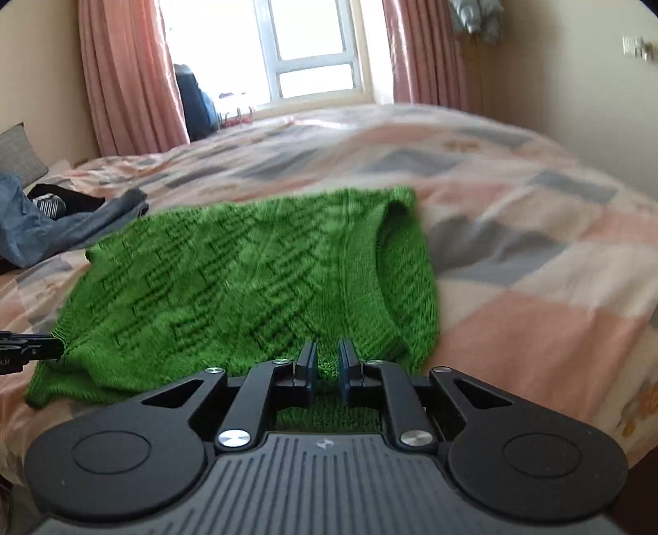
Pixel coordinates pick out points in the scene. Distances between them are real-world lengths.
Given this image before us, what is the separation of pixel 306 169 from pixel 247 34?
8.255 ft

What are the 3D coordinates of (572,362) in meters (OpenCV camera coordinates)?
(0.153, 0.052, 0.141)

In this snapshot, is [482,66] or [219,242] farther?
[482,66]

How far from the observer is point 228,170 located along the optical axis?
0.705 meters

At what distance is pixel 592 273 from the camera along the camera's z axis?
0.193 m

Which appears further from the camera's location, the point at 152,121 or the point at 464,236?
the point at 152,121

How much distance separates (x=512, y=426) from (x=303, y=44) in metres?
2.972

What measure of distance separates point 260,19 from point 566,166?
276.0 centimetres

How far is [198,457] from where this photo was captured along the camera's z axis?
0.048 m

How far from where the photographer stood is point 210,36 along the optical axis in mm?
1932

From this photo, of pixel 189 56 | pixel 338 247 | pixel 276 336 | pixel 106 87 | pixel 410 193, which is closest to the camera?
pixel 276 336

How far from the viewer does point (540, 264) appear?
0.736ft

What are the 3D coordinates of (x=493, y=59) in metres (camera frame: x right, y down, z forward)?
(1.132, -1.494, 1.466)

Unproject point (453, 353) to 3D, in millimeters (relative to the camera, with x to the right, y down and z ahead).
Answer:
(74, 44, 167)

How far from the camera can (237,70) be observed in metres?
2.180

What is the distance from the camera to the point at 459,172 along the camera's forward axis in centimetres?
41.8

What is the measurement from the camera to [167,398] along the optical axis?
7.1 cm

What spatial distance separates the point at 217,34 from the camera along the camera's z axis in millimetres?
1941

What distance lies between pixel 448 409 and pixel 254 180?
0.567m

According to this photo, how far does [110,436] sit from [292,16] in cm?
303.2

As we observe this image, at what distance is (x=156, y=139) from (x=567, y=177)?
2.156 m

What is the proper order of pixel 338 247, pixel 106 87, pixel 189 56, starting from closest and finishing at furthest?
pixel 338 247
pixel 106 87
pixel 189 56

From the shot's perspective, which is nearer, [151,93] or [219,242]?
[219,242]
